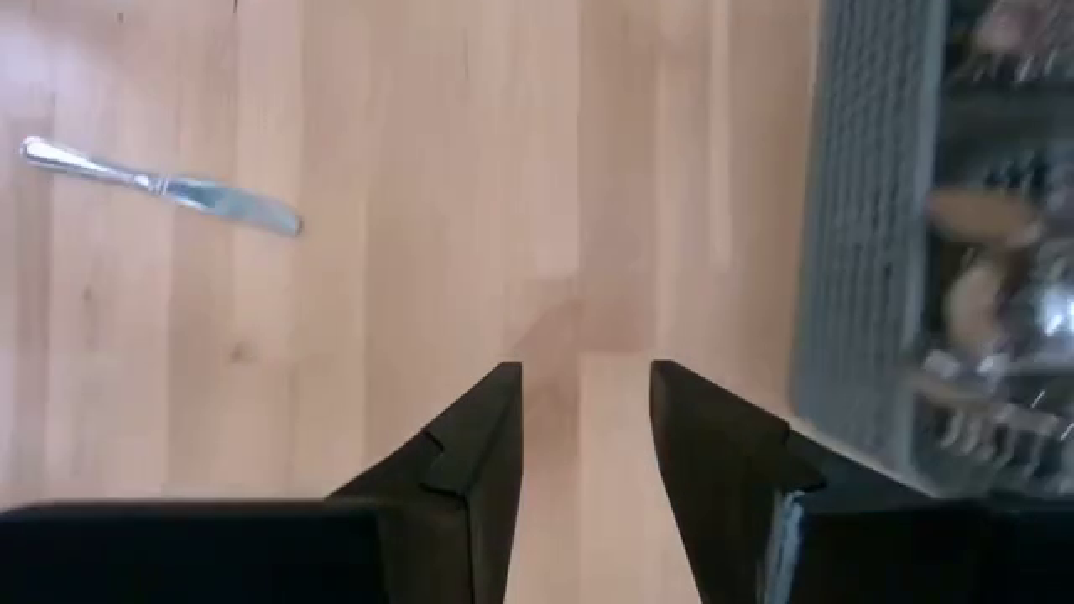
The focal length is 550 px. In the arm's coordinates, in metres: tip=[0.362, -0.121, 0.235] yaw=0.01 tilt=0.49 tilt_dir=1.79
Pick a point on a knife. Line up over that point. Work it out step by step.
Knife: pixel (203, 195)
Spot straight below the gripper: (596, 375)
Gap right in the image ≈ -0.272 m
Gap up in the image ≈ 0.125 m
Image right, in the arm's axes = (cos(yaw), sin(yaw)) = (cos(0.01), sin(0.01)) = (1.000, 0.010)
Image up, in the arm's axes = (-sin(yaw), cos(yaw)) = (-0.010, 1.000)
Move = gap right · image right + gap up · image up = -0.272 · (1.000, 0.010) + 0.125 · (-0.010, 1.000) = (-0.273, 0.122) m
Target = tip + move = (0.362, -0.121) + (-0.273, 0.122) = (0.089, 0.001) m
Distance to move = √((-0.273)² + 0.122²) = 0.299 m
Lined up already (within 0.02 m)? 0.299 ≥ 0.02, so no
